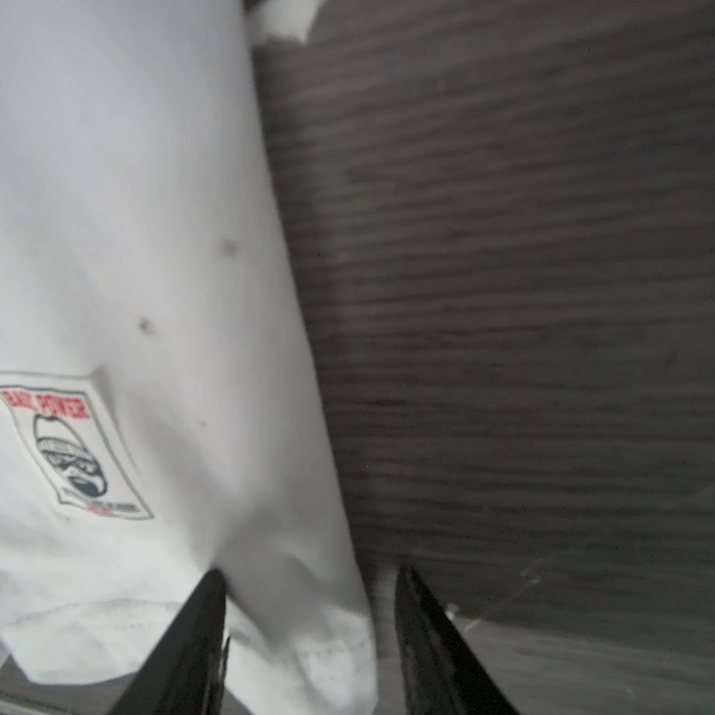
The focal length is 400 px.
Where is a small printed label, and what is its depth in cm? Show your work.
Pixel: (61, 418)
Edges: (37, 375), (115, 517)
Size in pixels = √((115 - 37)² + (517 - 375)²) = 162 px
Real size ≈ 3.6 cm
Distance = focal length · real size / size in pixels = 400 · 3.6 / 162 = 8.9 cm
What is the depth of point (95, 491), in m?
0.09
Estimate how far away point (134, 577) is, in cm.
10.7
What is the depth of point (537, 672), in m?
0.09
